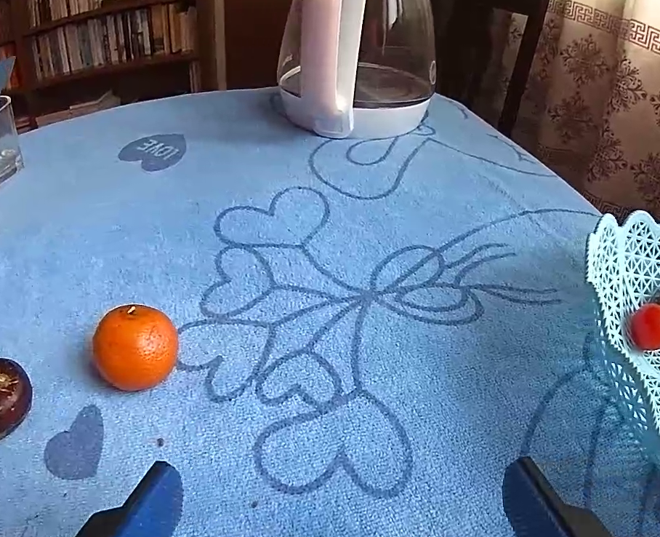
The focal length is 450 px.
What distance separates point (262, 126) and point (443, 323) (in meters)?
0.28

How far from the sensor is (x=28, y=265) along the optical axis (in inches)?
9.66

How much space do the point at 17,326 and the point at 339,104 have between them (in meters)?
0.28

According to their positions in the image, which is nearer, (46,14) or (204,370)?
(204,370)

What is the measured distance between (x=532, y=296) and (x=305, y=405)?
14.9cm

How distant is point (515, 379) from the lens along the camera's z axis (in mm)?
196

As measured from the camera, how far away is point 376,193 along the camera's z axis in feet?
1.02

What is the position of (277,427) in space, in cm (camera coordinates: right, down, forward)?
(-2.2, 6.4, 17.2)

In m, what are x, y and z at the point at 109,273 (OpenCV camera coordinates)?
(-0.129, -0.001, 0.241)

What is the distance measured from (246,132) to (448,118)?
0.701 ft

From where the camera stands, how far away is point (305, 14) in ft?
0.94

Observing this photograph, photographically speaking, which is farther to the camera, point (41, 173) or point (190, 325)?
point (41, 173)

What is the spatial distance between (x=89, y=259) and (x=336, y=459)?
7.63 inches

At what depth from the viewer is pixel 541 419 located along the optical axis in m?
0.18

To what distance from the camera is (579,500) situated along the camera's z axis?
0.14m

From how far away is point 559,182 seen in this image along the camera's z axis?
1.188 feet

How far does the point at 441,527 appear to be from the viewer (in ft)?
0.46

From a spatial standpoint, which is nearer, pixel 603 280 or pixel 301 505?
pixel 301 505

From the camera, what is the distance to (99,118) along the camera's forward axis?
1.445 feet

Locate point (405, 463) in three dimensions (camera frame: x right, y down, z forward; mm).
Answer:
(30, 75, 161)

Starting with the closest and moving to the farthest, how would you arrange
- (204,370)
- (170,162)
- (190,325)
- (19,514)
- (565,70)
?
(19,514) → (204,370) → (190,325) → (170,162) → (565,70)

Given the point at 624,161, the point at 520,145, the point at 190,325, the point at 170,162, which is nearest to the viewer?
the point at 190,325

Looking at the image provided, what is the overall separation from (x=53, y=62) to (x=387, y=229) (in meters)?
1.97
